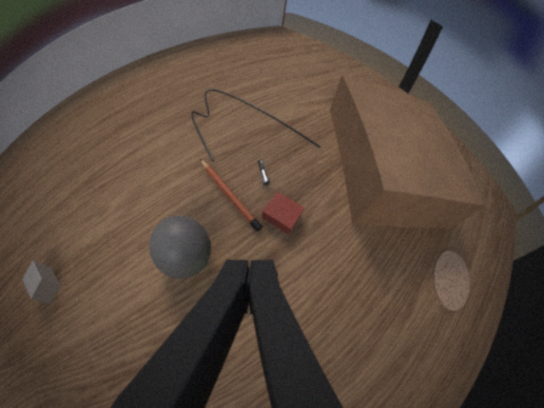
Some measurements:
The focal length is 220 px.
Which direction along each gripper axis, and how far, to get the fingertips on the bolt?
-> 0.0cm right, then 1.8cm up, then 17.0cm forward
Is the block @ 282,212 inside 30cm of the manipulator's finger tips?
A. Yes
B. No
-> A
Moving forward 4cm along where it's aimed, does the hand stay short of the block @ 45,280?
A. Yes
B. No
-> B
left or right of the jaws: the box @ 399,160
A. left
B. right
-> B
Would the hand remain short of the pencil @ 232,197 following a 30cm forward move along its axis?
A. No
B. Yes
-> A
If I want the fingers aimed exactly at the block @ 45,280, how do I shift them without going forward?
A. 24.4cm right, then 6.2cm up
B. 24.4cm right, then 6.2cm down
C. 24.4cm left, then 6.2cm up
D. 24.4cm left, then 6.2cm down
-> D
